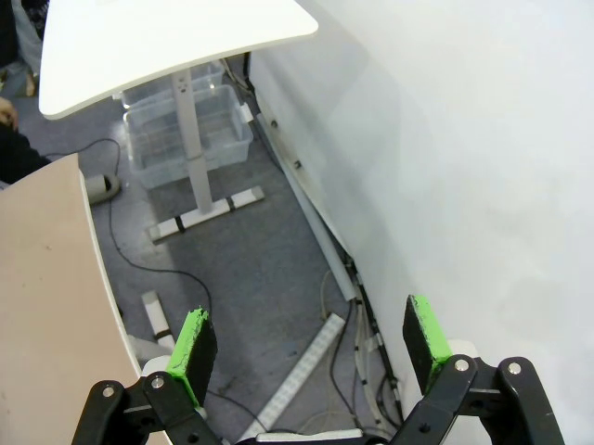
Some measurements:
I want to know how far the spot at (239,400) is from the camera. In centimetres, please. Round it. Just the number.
114
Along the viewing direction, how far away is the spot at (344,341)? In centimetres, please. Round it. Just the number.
128
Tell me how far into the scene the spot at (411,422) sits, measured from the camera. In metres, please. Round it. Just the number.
0.07
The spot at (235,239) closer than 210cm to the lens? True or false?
True
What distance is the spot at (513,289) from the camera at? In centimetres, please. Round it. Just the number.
58
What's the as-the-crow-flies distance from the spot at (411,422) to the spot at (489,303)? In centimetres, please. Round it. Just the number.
73
